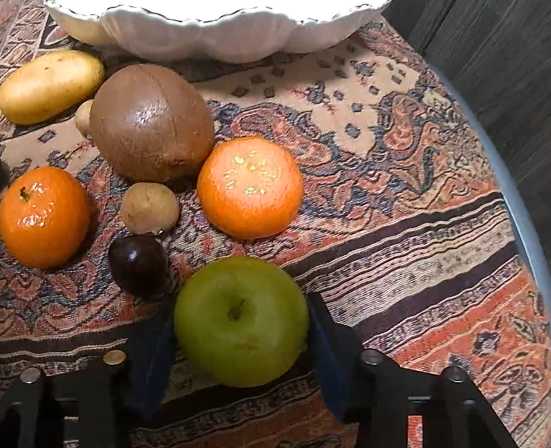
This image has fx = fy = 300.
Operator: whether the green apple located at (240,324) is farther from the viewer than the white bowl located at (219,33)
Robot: No
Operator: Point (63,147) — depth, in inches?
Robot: About 6 in.
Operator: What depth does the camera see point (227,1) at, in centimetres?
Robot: I'd say 21 cm.
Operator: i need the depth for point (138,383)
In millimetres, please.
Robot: The depth is 65 mm.
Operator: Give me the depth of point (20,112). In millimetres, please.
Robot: I'd estimate 122 mm.
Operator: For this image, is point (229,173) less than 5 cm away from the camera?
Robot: No
